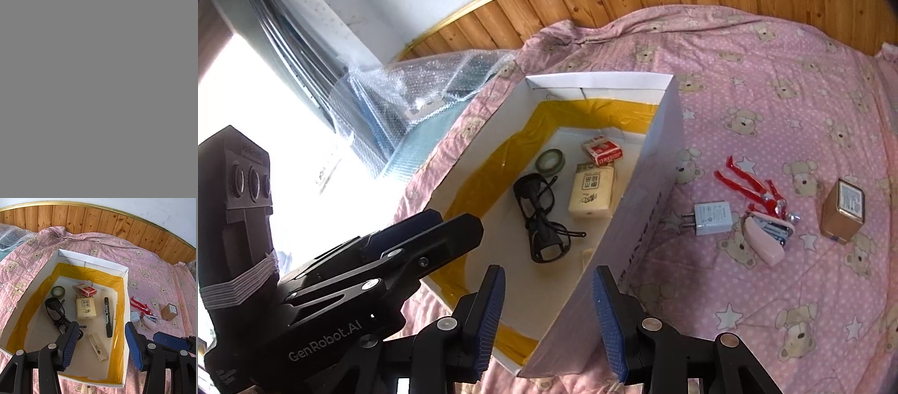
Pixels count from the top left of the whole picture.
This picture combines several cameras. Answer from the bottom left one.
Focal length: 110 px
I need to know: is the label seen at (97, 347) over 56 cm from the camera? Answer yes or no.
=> no
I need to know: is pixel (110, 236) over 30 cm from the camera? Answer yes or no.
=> yes
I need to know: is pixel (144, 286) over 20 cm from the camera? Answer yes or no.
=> yes
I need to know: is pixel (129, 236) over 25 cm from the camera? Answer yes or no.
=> yes
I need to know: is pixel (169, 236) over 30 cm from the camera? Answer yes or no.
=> yes
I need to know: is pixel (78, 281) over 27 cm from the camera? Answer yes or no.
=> yes
